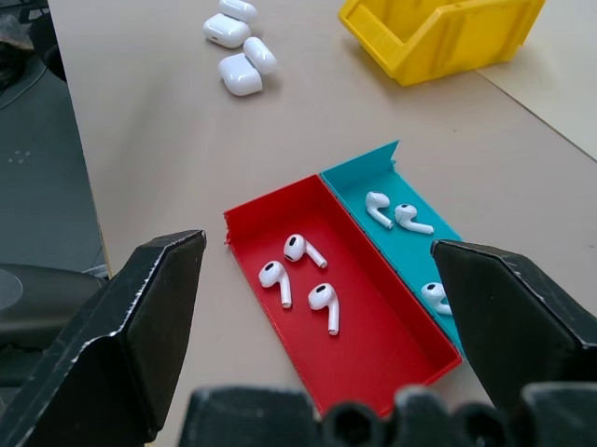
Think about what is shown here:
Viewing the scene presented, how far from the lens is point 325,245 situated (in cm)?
25.5

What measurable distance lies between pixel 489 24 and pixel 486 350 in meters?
0.355

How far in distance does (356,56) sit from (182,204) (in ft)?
0.823

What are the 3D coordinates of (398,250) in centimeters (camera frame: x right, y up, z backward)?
(7.2, -1.8, -25.1)

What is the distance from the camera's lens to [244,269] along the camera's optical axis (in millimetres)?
244

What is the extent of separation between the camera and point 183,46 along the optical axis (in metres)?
0.402

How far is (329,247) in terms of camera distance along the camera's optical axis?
0.834ft

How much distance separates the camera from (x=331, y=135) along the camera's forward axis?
32.0cm

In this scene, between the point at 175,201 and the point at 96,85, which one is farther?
the point at 96,85

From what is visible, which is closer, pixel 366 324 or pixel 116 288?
pixel 116 288

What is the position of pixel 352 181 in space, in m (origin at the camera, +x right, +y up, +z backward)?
(0.045, 0.032, -0.281)

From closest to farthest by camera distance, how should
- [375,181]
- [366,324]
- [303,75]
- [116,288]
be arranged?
[116,288]
[366,324]
[375,181]
[303,75]

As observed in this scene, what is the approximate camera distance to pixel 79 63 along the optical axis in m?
0.379

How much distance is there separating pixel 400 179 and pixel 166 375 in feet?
0.824

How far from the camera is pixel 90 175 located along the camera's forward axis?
0.290 metres

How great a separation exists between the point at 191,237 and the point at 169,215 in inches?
7.38

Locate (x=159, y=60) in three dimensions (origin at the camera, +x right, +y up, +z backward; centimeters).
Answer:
(-14.1, 17.3, -38.7)

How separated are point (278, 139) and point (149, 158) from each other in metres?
0.107

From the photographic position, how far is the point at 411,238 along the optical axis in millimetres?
257

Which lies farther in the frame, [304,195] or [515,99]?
[515,99]

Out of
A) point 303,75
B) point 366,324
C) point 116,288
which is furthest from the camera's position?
point 303,75

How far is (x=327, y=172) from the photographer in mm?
261

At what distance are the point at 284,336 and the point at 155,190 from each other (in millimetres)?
150
